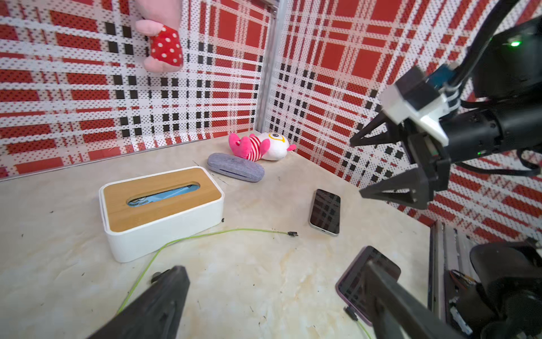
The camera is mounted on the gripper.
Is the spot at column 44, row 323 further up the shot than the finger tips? No.
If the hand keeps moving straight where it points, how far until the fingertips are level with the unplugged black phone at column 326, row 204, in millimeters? Roughly 348 millimeters.
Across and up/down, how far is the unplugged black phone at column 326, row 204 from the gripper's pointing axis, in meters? It's 0.140 meters right and 0.222 meters down in the gripper's frame.
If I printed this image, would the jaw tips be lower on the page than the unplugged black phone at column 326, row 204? Yes.
